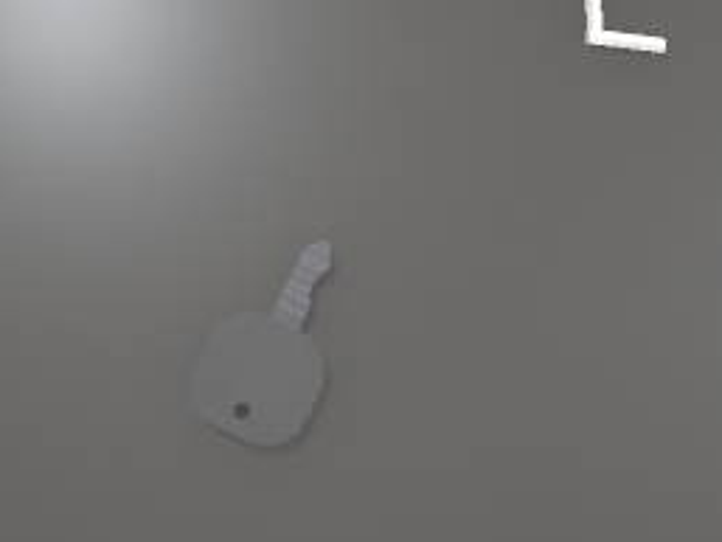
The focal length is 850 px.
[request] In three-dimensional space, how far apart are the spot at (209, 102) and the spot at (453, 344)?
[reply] around 8.1 centimetres
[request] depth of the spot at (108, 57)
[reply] around 19.9 centimetres
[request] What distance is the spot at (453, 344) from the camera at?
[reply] around 19.1 centimetres
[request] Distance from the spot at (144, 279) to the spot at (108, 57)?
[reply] around 5.6 centimetres
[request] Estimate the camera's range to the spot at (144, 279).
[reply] around 19.1 centimetres
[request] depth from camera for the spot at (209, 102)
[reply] around 19.8 centimetres
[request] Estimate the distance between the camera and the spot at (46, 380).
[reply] around 18.6 centimetres
